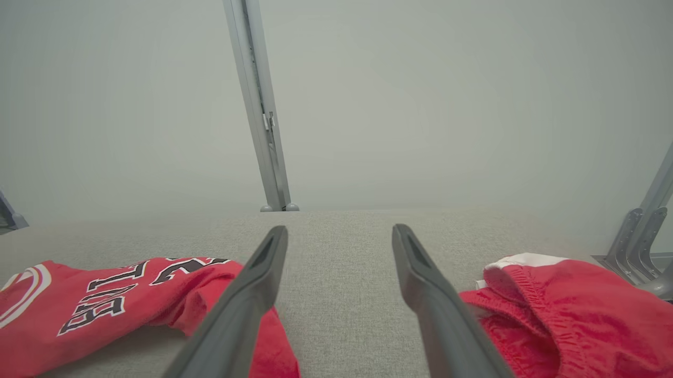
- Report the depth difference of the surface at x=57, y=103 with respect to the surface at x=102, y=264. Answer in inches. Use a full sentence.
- With the surface at x=102, y=264 set to zero depth, the surface at x=57, y=103 sits at 12.9 inches.
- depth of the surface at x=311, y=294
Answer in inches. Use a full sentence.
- Relative to the camera, the surface at x=311, y=294 sits at a depth of 10.7 inches.
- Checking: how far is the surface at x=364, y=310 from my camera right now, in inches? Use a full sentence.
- Looking through the camera, the surface at x=364, y=310 is about 9.8 inches away.
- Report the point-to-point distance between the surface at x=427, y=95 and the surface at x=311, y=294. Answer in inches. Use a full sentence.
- The distance from the surface at x=427, y=95 to the surface at x=311, y=294 is 21.0 inches.
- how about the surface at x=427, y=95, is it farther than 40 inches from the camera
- no
